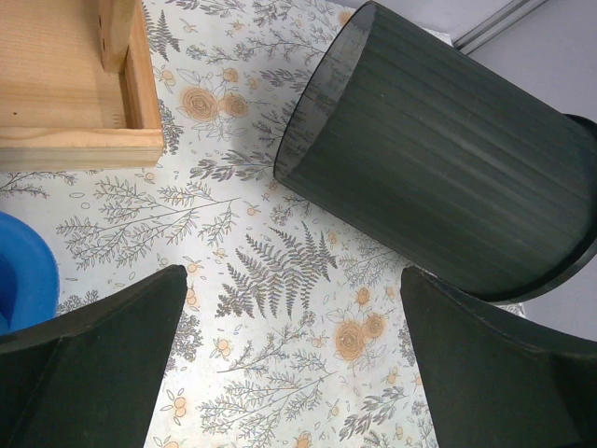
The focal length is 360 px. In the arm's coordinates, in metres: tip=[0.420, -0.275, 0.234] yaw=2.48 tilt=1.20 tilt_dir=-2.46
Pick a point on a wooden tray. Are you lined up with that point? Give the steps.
Wooden tray: at (73, 116)
Spot straight below the gripper: (170, 302)
Error right in the image ≈ -0.101 m
Error up in the image ≈ 0.159 m
Image right, in the arm's axes = (cos(yaw), sin(yaw)) = (cos(2.48), sin(2.48)) = (-0.789, 0.614)
Image up, in the arm's axes = (-sin(yaw), cos(yaw)) = (-0.614, -0.789)
Move = error right × image right + error up × image up = -0.101 × (-0.789, 0.614) + 0.159 × (-0.614, -0.789) = (-0.018, -0.187) m
Goal = tip + move = (0.420, -0.275) + (-0.018, -0.187) = (0.402, -0.462) m
Length of the move = √((-0.018)² + (-0.187)²) = 0.188 m
Lined up (within 0.02 m)? 0.188 ≥ 0.02, so no
